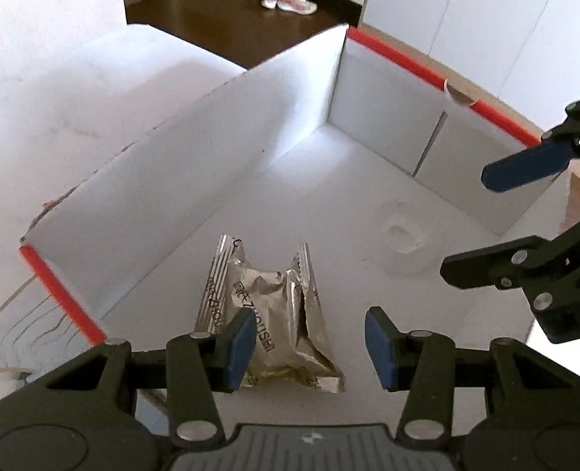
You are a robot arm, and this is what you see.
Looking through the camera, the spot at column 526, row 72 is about 53.7 in away.
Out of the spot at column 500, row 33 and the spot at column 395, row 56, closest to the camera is the spot at column 395, row 56.
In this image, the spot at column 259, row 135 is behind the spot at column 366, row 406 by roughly 2.5 in.
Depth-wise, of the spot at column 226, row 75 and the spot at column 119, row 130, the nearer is the spot at column 119, row 130.
